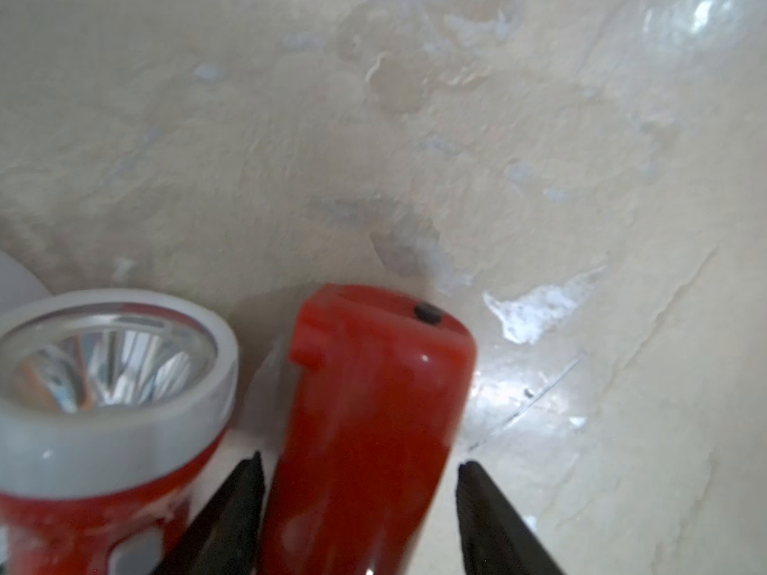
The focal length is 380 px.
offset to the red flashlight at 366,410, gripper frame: 0 millimetres to the right, then 39 millimetres up, then 14 millimetres back.
